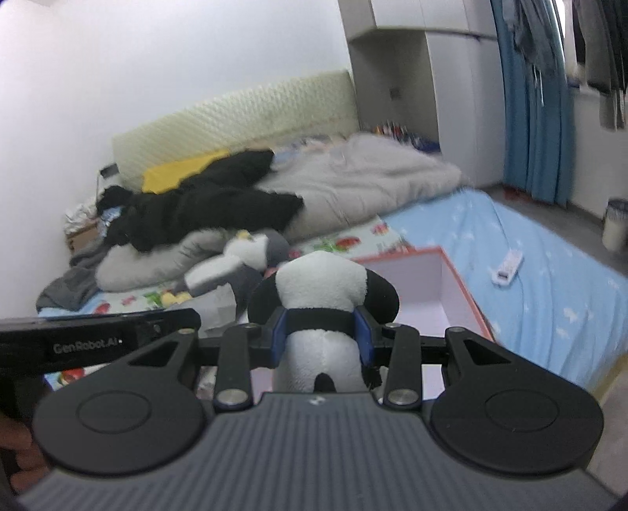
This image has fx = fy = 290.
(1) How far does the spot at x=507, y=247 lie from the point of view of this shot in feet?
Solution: 2.0
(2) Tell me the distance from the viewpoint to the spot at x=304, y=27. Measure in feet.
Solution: 5.7
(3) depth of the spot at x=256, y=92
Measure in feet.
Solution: 5.9
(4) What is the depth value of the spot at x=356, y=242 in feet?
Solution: 2.5
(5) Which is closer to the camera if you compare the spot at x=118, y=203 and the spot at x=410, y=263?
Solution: spot at x=410, y=263
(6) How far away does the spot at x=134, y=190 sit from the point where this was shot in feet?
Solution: 6.0
